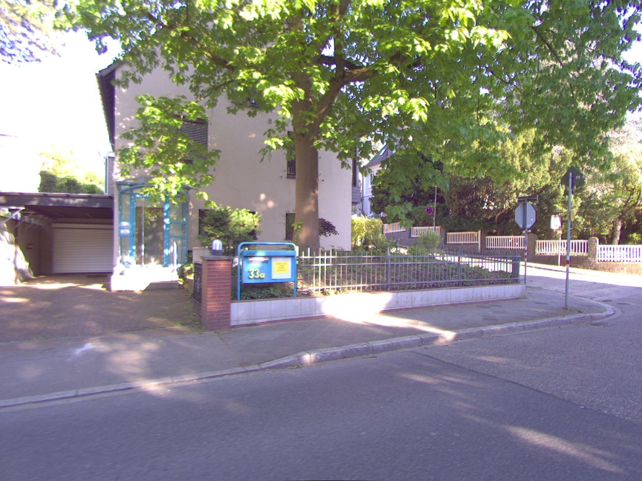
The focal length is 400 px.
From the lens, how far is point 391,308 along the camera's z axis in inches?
337

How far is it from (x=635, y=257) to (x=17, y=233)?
28727 millimetres

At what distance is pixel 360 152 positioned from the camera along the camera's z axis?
9639 millimetres

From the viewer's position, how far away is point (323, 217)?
16839 mm

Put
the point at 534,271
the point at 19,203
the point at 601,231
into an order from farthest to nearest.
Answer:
1. the point at 601,231
2. the point at 534,271
3. the point at 19,203

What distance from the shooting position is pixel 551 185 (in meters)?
22.2

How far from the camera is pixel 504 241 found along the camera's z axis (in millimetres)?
25041

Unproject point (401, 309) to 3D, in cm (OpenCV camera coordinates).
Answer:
(174, 144, 848)

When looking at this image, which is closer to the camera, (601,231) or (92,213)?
(92,213)

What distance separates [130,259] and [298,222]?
5.97m

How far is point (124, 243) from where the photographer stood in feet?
41.5

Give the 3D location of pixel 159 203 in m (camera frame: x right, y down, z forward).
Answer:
(-5.69, -1.26, 14.13)

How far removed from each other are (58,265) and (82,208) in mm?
4721

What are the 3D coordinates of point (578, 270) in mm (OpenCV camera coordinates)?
(13021, 1461, 19552)

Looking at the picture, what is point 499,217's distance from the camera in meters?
25.6

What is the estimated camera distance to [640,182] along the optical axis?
2179 centimetres

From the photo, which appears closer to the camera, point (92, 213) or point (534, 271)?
point (534, 271)

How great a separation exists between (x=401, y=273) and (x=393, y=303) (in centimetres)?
155

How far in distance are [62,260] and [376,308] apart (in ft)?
58.1

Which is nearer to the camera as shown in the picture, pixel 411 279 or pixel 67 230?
pixel 411 279

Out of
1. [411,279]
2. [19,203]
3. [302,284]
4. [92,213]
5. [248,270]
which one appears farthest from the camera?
[92,213]

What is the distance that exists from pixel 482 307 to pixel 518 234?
59.6 feet

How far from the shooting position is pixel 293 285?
7.75 metres
